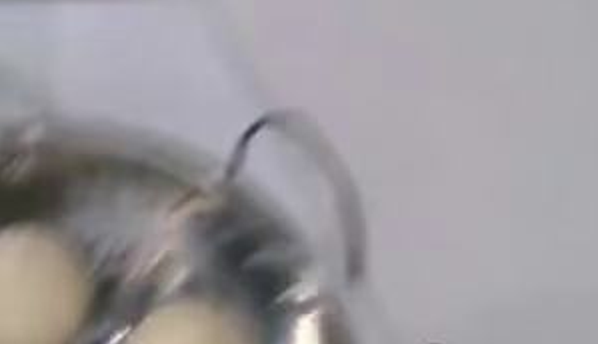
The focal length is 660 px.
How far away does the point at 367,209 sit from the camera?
0.584 m

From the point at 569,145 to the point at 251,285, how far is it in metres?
0.203

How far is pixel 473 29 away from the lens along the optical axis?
0.457m

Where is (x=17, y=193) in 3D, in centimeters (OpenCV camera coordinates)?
(-16.9, 1.3, 38.5)

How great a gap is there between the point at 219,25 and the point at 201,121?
0.581 feet

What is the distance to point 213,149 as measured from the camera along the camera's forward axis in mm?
693

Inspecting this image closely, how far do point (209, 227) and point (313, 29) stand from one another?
315 mm

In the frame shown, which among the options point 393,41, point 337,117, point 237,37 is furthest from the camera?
point 237,37

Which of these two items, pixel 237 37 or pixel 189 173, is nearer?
pixel 189 173

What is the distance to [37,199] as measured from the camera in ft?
1.282

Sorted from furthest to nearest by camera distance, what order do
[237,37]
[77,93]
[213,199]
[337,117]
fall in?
[237,37] > [77,93] > [337,117] > [213,199]

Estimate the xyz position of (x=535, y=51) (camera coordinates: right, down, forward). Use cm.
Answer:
(14.2, -7.2, 41.2)

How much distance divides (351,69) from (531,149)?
0.689ft

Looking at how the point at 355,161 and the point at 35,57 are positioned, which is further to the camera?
the point at 35,57

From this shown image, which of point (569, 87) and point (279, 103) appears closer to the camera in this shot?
point (569, 87)

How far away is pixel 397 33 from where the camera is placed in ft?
1.737

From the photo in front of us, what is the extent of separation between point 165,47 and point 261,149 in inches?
7.22

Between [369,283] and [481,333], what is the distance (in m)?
0.135

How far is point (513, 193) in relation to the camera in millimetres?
438

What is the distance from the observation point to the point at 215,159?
684 mm

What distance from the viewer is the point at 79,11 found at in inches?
30.86

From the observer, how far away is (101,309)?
37.5cm

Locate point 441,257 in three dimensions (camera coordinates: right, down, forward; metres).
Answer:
(0.107, 0.065, 0.504)
